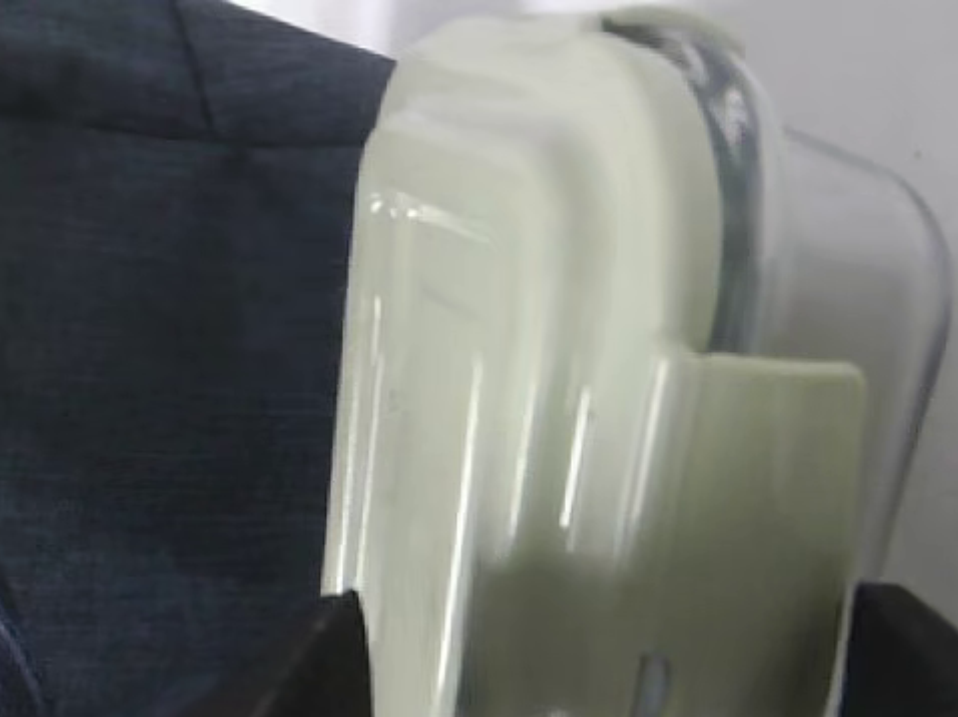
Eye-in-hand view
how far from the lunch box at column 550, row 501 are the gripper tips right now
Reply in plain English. I'd put it at 21 mm.
